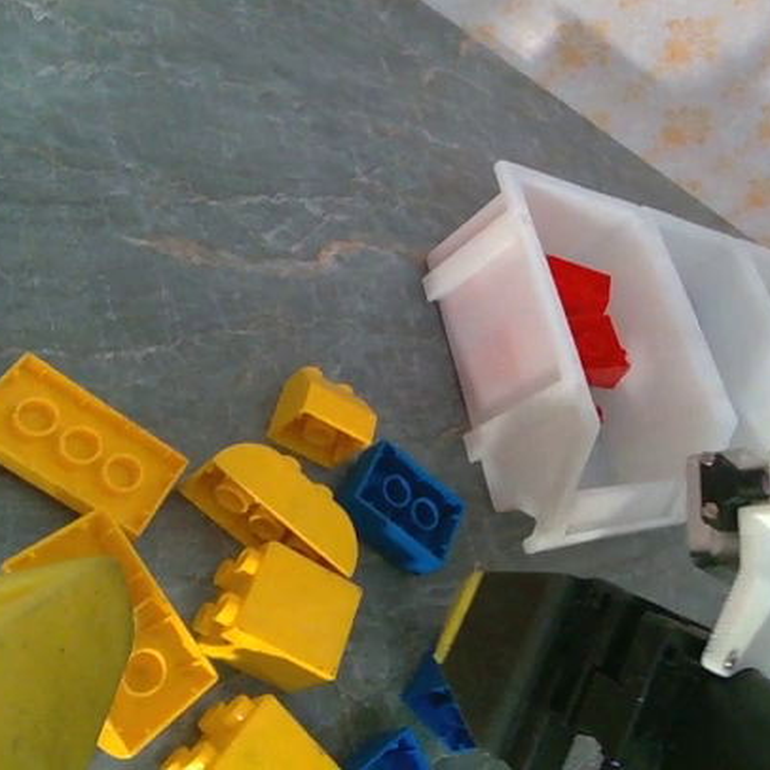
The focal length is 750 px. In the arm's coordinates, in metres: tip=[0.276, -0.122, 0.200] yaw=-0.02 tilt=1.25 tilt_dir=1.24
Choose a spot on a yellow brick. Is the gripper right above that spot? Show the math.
Yellow brick: at (323, 420)
Spot straight below the gripper: (30, 761)
Offset right in the image ≈ 0.055 m
Offset up in the image ≈ 0.116 m
Image right, in the arm's axes = (cos(yaw), sin(yaw)) = (cos(-0.02), sin(-0.02)) = (1.000, -0.020)
Image up, in the arm's axes = (-sin(yaw), cos(yaw)) = (0.020, 1.000)
Move = offset right × image right + offset up × image up = 0.055 × (1.000, -0.020) + 0.116 × (0.020, 1.000) = (0.057, 0.115) m
New position = tip + move = (0.276, -0.122) + (0.057, 0.115) = (0.333, -0.007) m
Distance to move = √(0.057² + 0.115²) = 0.128 m
Lined up (within 0.02 m)? 0.128 ≥ 0.02, so no
